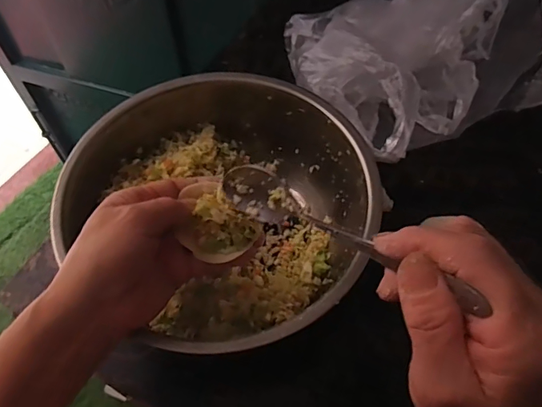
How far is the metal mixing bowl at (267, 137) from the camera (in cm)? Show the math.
Edges: (50, 210), (383, 210)
Physical size ≈ 28.4 cm
Size in pixels = 383 - 50 = 333 px
Focal length ≈ 450 px
Depth = focal length · physical size / size in pixels = 450 · 28.4 / 333 = 38.4 cm
